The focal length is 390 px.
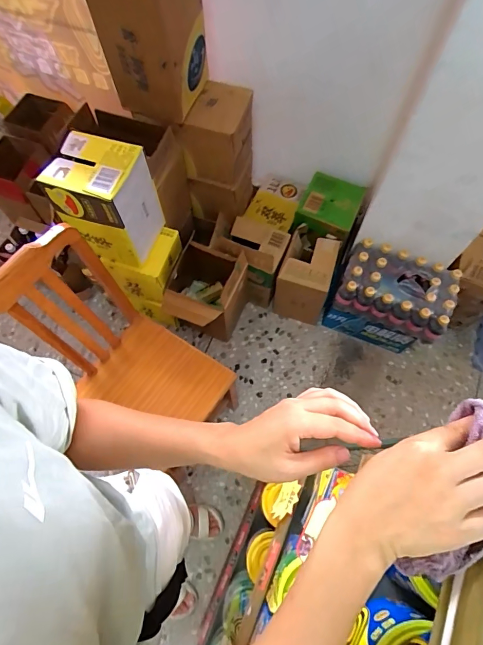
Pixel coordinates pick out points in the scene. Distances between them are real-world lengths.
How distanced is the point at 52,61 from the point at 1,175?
16.49 inches

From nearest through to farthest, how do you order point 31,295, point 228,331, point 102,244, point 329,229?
point 31,295, point 102,244, point 329,229, point 228,331

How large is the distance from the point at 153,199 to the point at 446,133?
0.78 metres

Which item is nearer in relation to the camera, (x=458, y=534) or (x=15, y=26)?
(x=458, y=534)

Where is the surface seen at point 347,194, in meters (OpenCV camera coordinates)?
(0.400, -0.483, 1.451)

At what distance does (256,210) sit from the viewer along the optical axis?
5.122 feet

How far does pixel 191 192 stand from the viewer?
4.582 feet

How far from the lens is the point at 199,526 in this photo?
50.39 inches

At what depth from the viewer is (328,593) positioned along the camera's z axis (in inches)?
11.19

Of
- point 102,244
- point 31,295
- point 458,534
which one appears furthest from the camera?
point 102,244

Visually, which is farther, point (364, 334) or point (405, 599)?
point (364, 334)

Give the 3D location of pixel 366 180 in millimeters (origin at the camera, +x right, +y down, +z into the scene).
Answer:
(521, -594, 1612)

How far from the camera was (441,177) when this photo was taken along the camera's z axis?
1039mm

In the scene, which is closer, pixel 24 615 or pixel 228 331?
pixel 24 615

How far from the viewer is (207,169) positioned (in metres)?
1.28

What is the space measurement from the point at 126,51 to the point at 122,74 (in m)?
0.09

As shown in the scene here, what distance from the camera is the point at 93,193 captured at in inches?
36.65

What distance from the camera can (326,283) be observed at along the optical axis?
4.313 ft

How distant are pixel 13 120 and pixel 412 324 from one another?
5.213 ft

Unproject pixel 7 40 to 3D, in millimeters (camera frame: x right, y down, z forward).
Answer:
(-773, -931, 1272)

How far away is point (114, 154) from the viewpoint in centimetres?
96.7

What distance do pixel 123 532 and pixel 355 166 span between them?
5.348 ft

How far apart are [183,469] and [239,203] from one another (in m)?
0.99
